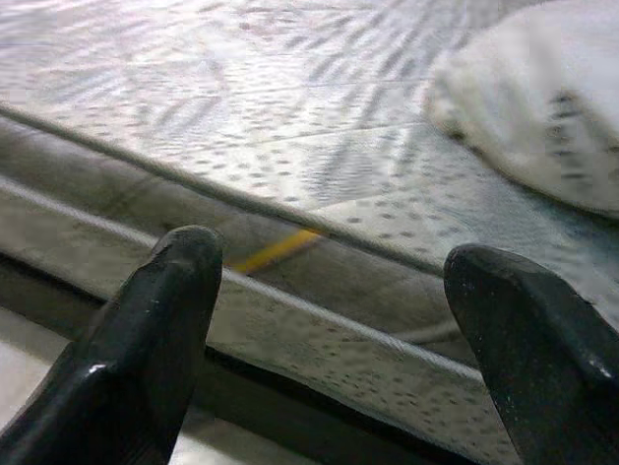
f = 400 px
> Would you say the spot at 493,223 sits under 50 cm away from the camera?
Yep.
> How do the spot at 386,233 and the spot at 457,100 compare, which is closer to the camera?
spot at 386,233
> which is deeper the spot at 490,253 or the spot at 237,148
spot at 237,148
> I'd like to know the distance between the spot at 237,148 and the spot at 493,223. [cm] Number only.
23.1
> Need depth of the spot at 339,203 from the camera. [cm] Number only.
32.3
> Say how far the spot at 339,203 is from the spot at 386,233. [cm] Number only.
4.7
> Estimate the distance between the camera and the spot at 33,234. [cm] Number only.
43.7
